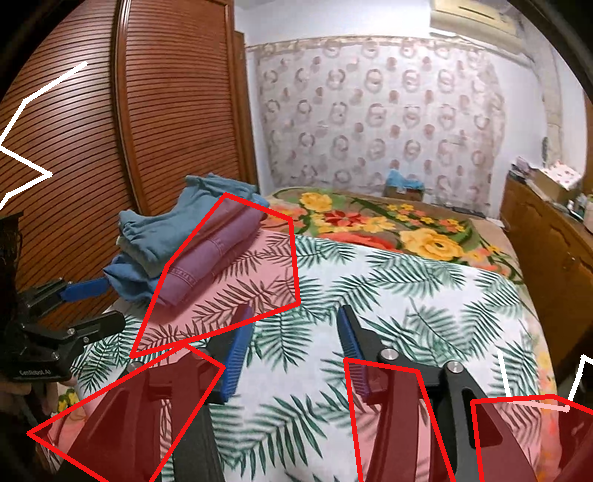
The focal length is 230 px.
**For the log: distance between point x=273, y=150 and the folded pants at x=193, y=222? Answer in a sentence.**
My estimate is 1990 millimeters.

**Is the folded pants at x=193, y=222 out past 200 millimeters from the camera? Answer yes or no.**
yes

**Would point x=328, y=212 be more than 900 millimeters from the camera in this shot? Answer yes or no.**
yes

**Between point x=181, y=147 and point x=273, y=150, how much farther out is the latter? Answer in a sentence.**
Point x=273, y=150 is 1247 millimeters farther back.

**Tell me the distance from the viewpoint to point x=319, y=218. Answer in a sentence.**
The depth is 1143 millimeters.

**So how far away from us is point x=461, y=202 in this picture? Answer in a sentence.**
That's 1539 millimeters.

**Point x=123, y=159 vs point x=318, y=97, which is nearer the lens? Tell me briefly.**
Point x=123, y=159, by the look of it.

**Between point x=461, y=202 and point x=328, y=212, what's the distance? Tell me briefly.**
~1276 millimeters

